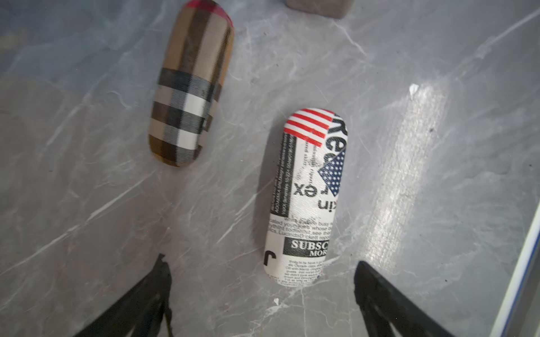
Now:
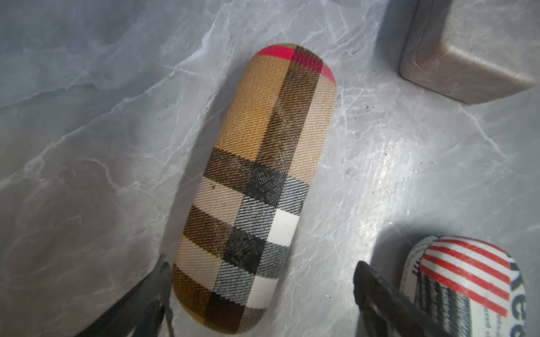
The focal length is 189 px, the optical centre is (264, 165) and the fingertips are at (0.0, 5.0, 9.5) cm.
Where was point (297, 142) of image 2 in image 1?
[197, 55]
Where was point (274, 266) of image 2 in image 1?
[190, 125]
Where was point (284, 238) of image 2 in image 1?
[193, 109]
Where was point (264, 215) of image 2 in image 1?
[181, 97]
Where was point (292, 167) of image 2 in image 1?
[195, 70]
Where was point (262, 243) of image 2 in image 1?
[181, 112]
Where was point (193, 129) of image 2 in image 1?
[161, 66]
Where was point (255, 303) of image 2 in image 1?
[183, 145]
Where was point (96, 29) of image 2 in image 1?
[104, 12]
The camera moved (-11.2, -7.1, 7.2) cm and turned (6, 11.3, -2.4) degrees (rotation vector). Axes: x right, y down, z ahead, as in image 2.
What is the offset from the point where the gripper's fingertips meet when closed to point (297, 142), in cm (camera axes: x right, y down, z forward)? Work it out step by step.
In image 1: (197, 55)
Lens distortion: small
Without the rotation = (197, 55) rotated by (-6, -11.3, 2.4) degrees = (161, 68)
Shift in x = 161 - 297 = -136 px
Pixels from centre = 161 - 264 = -103 px
Depth = (focal length * move right - pixels from centre * move ahead) / shift = (189 * (-11.2) - (-103) * 7.2) / (-136) = (-2116.8 - (-741.6)) / (-136) = -1375.2 / (-136) = 10.1 cm
Right of the camera = (x - centre x) * depth / focal length = (297 - 264) * 10.1 / 189 = 1.8 cm
Down from the camera = (y - centre y) * depth / focal length = (142 - 165) * 10.1 / 189 = -1.2 cm
From the fingertips = (right, down, depth) - fingertips = (1.8, -1.2, 10.1) - (0.0, 5.0, 9.5) = (1.8, -6.2, 0.6) cm
Between the fingers? no
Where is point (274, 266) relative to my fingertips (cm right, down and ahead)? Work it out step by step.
In image 1: (190, 125)
Lens distortion: small
Without the rotation = (190, 125) rotated by (-6, -11.3, 2.4) degrees = (146, 138)
Shift in x = 146 - 274 = -128 px
Pixels from centre = 146 - 264 = -118 px
Depth = (focal length * move right - pixels from centre * move ahead) / shift = (189 * (-11.2) - (-118) * 7.2) / (-128) = (-2116.8 - (-849.6)) / (-128) = -1267.2 / (-128) = 9.9 cm
Right of the camera ≈ 0.5 cm
Down from the camera ≈ 5.0 cm
From the fingertips = (right, down, depth) - fingertips = (0.5, 5.0, 9.9) - (0.0, 5.0, 9.5) = (0.5, 0.0, 0.4) cm
Between the fingers? yes
